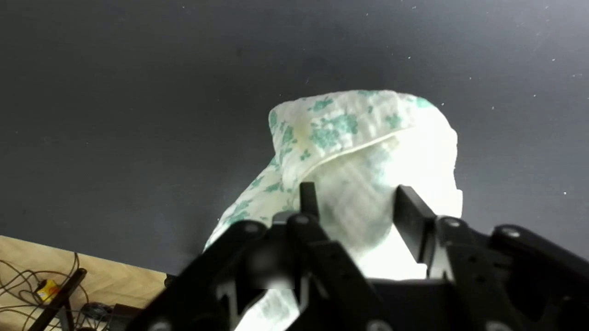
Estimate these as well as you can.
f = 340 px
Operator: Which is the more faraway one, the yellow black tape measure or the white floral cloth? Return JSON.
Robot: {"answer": "yellow black tape measure"}
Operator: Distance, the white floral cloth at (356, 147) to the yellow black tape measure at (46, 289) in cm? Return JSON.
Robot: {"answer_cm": 211.3}
